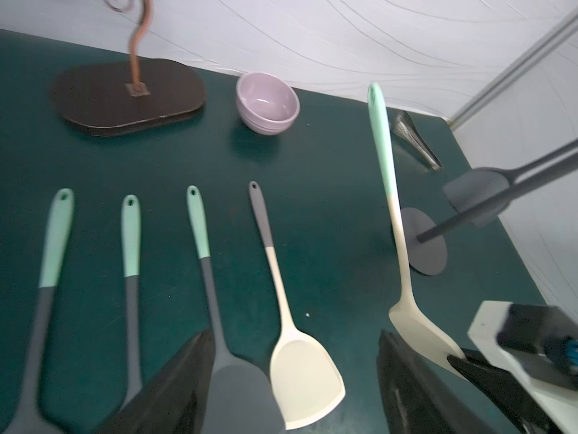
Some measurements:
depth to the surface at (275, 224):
399 millimetres
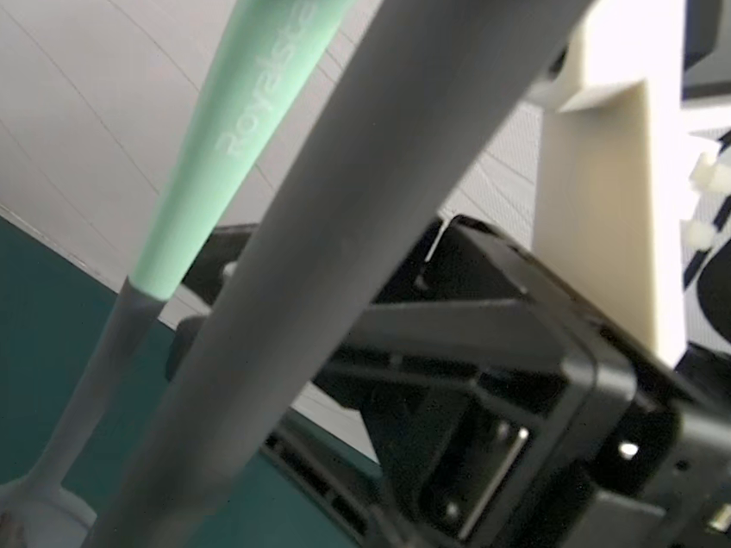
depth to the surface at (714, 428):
134 millimetres
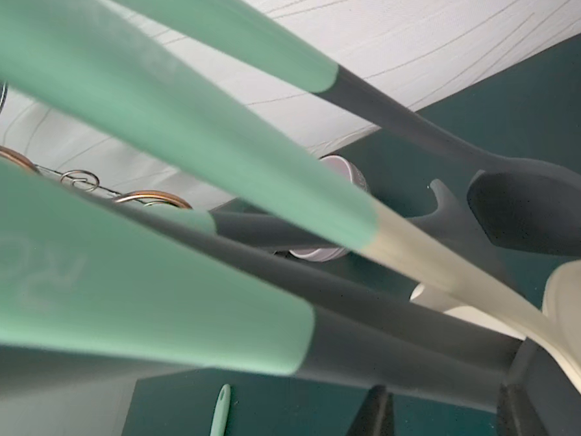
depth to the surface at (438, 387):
106 millimetres
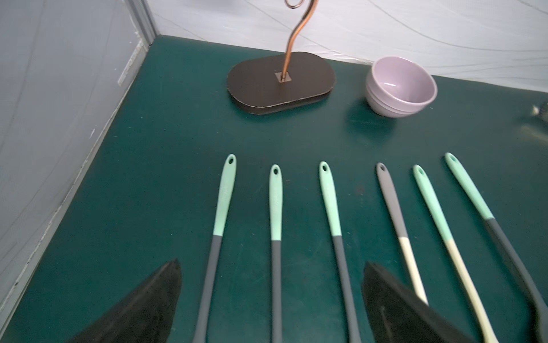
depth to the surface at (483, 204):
293 millimetres
